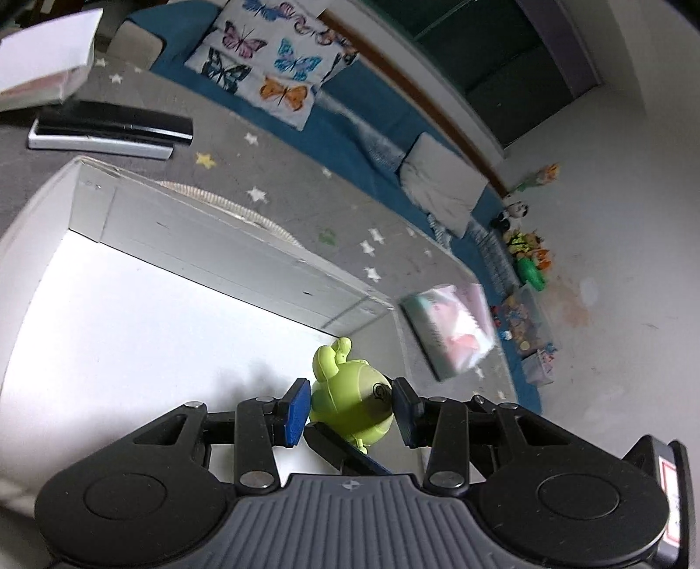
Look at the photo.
Please identify which of the spot at pixel (229,291) and the open white cardboard box at (131,280) is nearest the camera.
Answer: The open white cardboard box at (131,280)
Which is the more distant of the spot at pixel (80,286) and the spot at pixel (616,314)?
Answer: The spot at pixel (616,314)
whats closer to the camera the spot at pixel (194,266) or the blue mat at (350,145)
Answer: The spot at pixel (194,266)
The spot at pixel (86,268) or the spot at pixel (319,313), farther from camera?
Answer: The spot at pixel (319,313)
